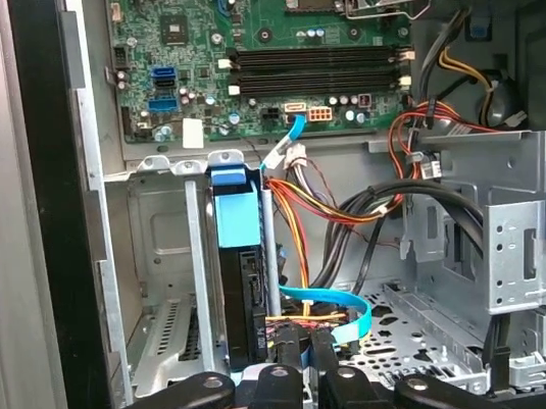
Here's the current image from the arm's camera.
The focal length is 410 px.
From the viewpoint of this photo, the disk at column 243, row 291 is 21.3 cm away.
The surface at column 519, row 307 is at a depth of 22.5 cm.
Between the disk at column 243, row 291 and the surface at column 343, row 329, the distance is 5.6 cm.
